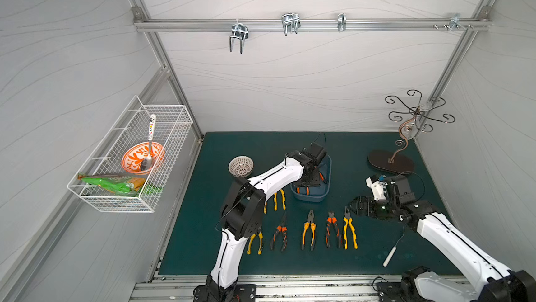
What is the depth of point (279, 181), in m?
0.603
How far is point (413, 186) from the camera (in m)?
0.655
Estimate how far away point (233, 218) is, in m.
0.555
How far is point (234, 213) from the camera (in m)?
0.557
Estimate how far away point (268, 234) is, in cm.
88.0
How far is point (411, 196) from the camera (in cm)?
65.3
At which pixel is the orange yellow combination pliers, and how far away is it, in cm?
(310, 222), 90.8 cm
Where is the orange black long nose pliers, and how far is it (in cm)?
(279, 229), 88.8 cm
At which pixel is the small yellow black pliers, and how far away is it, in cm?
(347, 219), 91.4 cm
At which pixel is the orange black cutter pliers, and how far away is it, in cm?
(331, 220), 91.4 cm
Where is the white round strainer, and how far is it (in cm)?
(241, 166), 108.2 cm
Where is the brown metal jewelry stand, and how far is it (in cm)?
(381, 159), 111.0 cm
